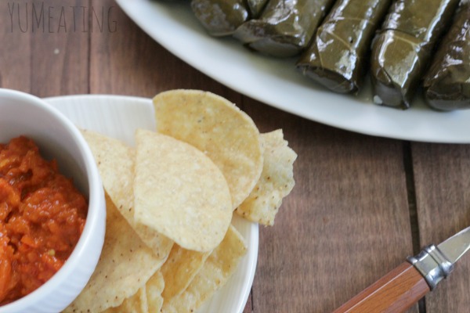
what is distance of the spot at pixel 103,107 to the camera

About 0.44 m.

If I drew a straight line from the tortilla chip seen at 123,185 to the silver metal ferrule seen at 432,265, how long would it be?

About 0.16 m.

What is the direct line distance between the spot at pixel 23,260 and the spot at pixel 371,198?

About 0.20 m.

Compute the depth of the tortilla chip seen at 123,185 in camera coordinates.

About 0.40 m.

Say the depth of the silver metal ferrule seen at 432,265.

About 0.44 m.

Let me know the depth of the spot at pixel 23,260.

About 0.36 m.

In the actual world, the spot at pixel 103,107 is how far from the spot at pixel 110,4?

About 0.11 m.

